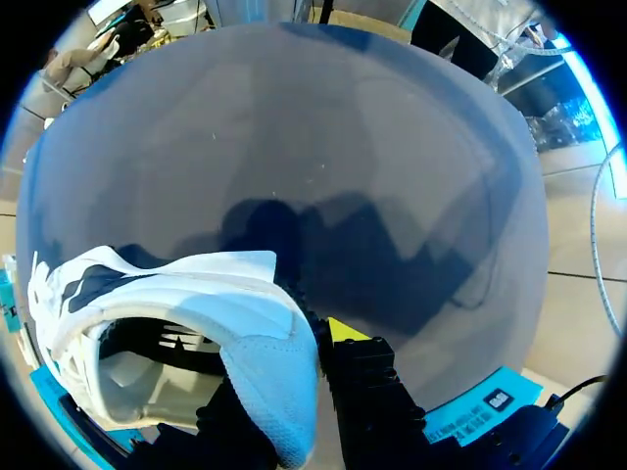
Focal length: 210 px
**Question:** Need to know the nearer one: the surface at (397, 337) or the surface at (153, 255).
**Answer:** The surface at (153, 255) is closer to the camera.

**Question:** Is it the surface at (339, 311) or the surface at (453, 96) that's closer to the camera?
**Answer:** Closer: the surface at (339, 311)

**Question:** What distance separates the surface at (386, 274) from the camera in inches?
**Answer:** 7.8 inches, roughly.

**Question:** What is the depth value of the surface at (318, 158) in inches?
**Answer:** The depth is 7.5 inches.

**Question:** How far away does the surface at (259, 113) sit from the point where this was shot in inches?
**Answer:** 7.2 inches from the camera.

